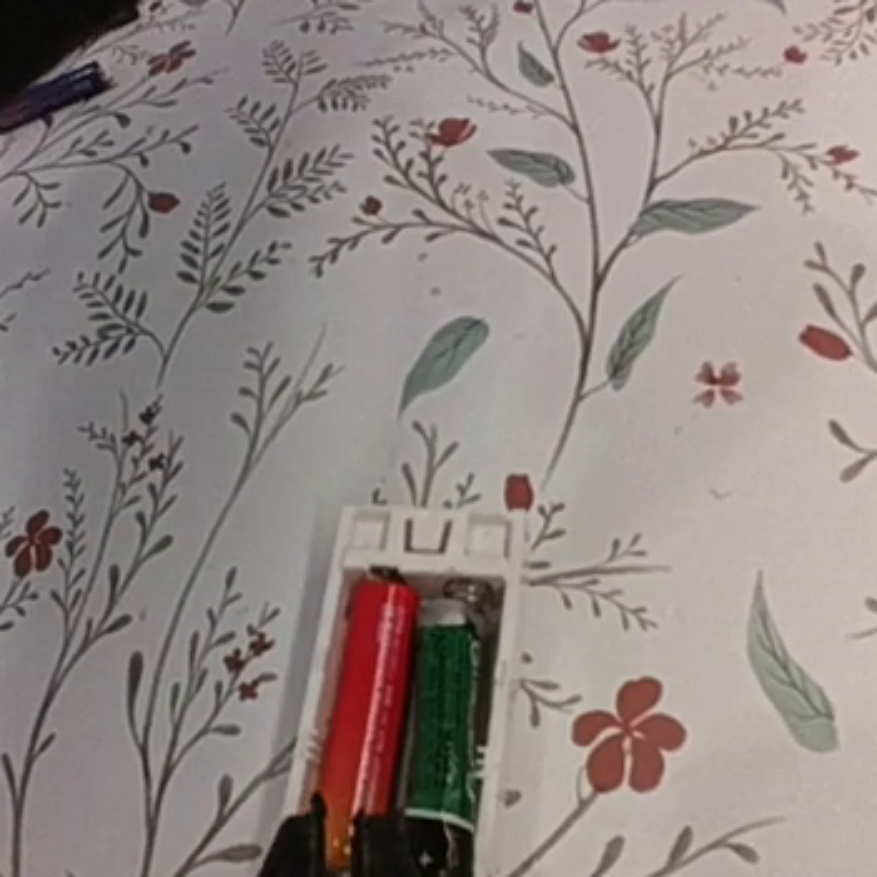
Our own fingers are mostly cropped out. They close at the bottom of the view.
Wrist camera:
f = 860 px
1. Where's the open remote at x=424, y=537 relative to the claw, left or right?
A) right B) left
A)
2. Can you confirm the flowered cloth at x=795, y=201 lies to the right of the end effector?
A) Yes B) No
A)
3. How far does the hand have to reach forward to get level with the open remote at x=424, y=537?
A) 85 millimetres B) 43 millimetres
B)
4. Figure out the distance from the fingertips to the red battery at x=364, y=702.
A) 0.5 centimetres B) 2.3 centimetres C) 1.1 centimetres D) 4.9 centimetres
B)
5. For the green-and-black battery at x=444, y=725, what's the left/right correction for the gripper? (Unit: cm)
right: 1.4 centimetres
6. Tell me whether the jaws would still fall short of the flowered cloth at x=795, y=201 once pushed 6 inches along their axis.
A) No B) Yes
A)
